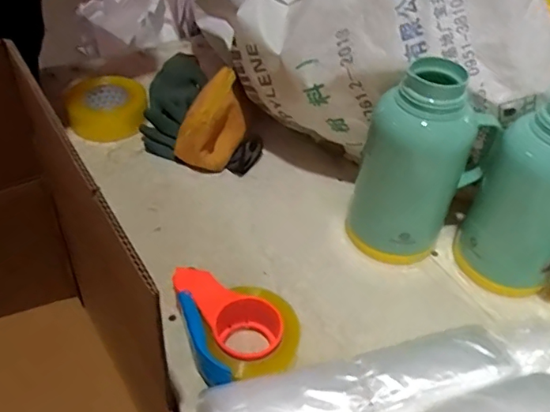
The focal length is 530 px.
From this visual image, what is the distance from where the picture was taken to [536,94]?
0.649 metres

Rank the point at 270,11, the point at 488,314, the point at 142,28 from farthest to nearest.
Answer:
the point at 142,28 → the point at 270,11 → the point at 488,314

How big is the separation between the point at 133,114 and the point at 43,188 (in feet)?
0.706

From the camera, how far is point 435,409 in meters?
0.534

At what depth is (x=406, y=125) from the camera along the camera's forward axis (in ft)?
2.118

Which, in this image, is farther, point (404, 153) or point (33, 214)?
point (33, 214)

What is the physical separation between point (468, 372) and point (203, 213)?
406 mm

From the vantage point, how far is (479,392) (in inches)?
21.37

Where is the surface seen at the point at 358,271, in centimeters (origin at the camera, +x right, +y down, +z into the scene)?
(11.5, 9.0, 73.0)

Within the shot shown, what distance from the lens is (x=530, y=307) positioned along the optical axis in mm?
698

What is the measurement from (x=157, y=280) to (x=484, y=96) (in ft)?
1.577

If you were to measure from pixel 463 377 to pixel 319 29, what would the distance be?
46.6 centimetres

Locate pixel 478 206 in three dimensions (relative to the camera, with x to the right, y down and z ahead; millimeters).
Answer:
(269, 1, 700)

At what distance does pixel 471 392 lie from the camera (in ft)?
1.783

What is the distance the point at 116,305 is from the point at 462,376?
64.1 cm

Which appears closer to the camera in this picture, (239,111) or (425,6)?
(425,6)

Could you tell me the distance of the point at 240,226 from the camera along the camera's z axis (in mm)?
759

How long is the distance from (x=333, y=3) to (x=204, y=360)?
478 millimetres

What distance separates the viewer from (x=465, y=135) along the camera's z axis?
2.091 ft

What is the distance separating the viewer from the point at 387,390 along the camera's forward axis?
0.548 m

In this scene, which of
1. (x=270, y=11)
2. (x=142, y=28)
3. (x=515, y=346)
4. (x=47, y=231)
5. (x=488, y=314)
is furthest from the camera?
(x=142, y=28)

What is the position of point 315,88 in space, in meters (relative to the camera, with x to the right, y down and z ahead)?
(0.056, -0.161, 0.724)

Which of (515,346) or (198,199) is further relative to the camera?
(198,199)
